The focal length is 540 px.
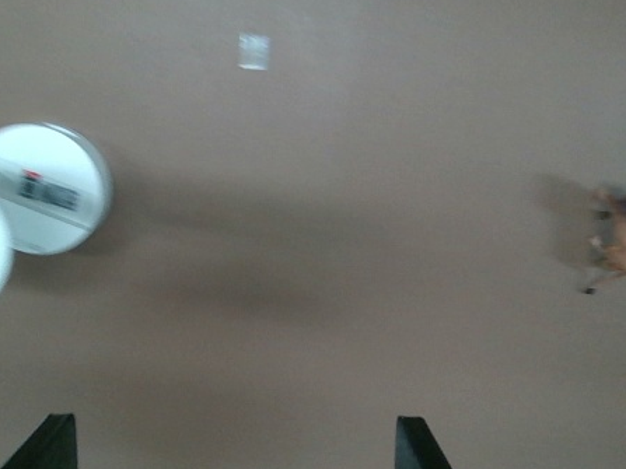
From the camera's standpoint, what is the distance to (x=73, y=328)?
532 mm

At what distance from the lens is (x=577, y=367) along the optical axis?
615mm

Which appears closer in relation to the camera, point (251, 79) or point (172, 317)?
point (251, 79)

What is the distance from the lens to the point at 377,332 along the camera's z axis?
57.5 centimetres

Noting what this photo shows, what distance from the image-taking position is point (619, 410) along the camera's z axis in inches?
25.02

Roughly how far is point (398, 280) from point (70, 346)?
13.43 inches

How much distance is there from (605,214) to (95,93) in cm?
51.6

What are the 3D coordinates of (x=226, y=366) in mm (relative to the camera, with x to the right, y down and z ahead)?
(-91, 137, 564)

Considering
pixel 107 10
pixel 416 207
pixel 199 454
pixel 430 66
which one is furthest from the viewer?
pixel 199 454

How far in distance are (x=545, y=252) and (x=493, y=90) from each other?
177 mm

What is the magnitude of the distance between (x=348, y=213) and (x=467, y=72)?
174 mm

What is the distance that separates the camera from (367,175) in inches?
20.92

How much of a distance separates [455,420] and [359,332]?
6.14 inches

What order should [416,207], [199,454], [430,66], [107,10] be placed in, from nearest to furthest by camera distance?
[107,10] → [430,66] → [416,207] → [199,454]

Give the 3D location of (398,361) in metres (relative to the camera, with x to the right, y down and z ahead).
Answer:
(0.090, 0.135, 0.587)

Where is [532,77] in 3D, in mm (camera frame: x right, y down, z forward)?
(208, -150, 528)

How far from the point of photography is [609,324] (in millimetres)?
606

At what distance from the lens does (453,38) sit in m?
0.509

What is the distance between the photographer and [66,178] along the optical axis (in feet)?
1.538

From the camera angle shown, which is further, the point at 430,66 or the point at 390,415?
the point at 390,415

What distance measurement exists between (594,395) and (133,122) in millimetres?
571

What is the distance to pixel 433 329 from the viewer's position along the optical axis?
1.910ft

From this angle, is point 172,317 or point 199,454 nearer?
point 172,317
